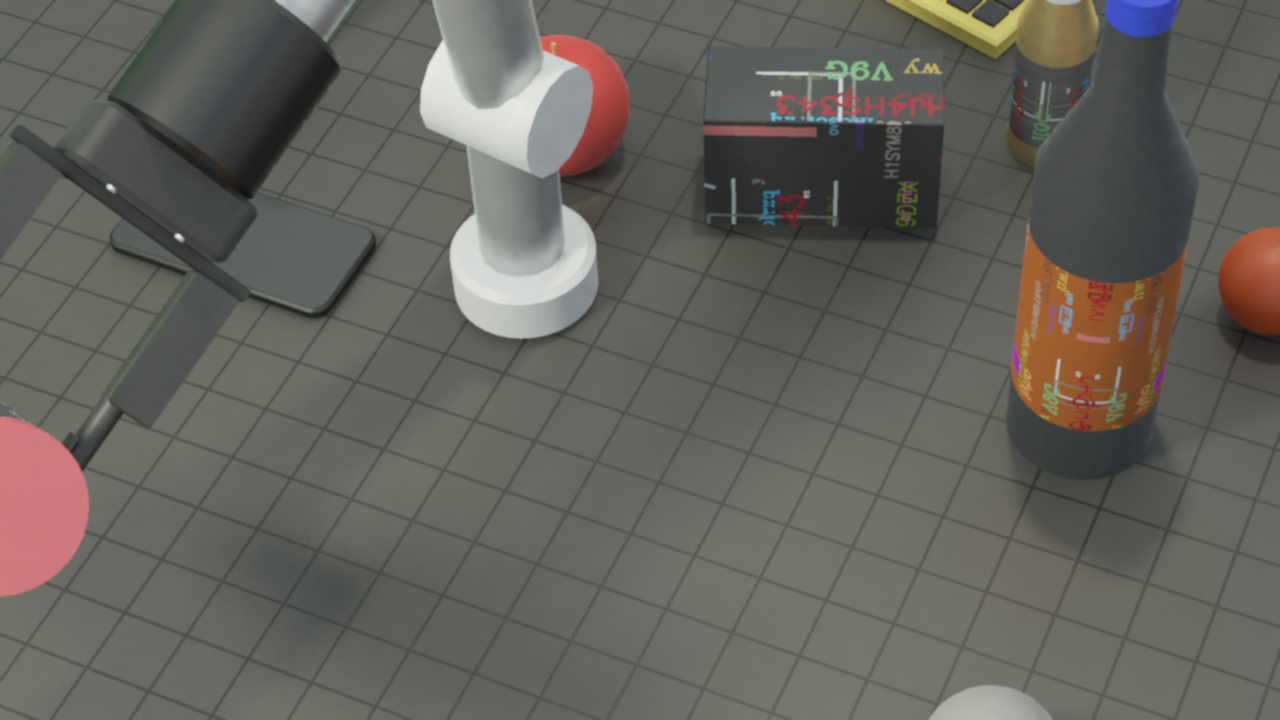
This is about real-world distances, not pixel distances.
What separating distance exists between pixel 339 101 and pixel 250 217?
484 mm

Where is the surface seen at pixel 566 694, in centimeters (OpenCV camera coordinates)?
(-3.6, 16.2, 123.9)

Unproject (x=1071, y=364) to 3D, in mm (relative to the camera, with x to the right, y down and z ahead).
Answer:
(210, 2, 1246)

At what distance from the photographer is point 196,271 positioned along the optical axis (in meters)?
1.05

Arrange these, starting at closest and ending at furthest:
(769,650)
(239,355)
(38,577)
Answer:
(38,577)
(769,650)
(239,355)

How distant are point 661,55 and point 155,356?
56.0 centimetres

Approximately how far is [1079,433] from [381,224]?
41.6cm

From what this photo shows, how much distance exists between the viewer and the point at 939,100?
1.38 metres

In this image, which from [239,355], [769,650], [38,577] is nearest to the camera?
[38,577]

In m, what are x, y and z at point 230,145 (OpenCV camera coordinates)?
(-0.162, -0.085, 1.017)

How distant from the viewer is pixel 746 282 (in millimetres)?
1408

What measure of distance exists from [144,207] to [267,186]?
0.45 meters

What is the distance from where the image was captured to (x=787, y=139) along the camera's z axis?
1.38 meters

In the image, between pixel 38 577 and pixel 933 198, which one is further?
pixel 933 198

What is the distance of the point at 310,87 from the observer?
1.03 metres

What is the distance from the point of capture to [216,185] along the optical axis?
3.376 feet

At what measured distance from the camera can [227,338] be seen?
54.92 inches

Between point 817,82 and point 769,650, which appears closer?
point 769,650

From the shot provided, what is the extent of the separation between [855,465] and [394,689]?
0.27m

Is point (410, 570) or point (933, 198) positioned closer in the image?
point (410, 570)

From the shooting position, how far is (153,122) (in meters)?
1.01

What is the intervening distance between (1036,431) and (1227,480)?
102 mm

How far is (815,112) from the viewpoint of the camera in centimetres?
137.6
